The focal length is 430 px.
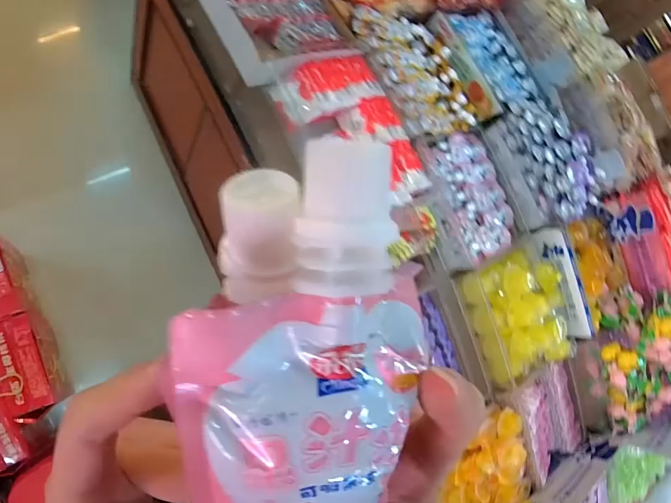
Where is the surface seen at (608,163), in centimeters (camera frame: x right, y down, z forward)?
(73.7, -25.0, 97.0)

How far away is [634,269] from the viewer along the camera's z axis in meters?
1.018

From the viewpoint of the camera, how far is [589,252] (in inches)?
38.06

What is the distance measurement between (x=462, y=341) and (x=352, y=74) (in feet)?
2.180

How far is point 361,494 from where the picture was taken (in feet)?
0.297

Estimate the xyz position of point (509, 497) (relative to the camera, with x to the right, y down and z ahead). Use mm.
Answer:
(447, 566, 856)

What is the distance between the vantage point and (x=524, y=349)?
92.1 cm

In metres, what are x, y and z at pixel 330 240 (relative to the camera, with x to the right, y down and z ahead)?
(-0.001, -0.002, 0.074)

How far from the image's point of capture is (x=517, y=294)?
0.939 meters

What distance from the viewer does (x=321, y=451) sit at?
8.1cm

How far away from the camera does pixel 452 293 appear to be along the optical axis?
0.996 m

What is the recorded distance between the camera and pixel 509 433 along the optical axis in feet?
2.889

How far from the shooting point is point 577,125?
107.3 centimetres
